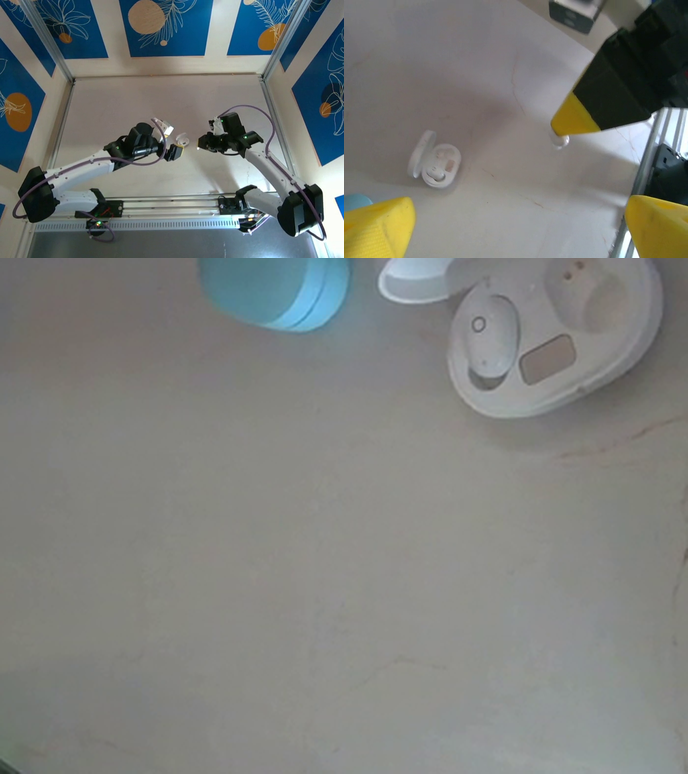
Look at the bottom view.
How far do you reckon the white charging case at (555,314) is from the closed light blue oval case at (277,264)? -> 0.101 metres
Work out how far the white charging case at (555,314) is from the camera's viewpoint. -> 0.203 metres
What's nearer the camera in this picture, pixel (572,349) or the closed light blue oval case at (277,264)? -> Pixel (572,349)
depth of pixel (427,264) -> 0.204 metres
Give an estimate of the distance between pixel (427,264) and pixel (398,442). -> 0.071 metres
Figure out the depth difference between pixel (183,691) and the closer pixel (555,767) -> 0.126 metres
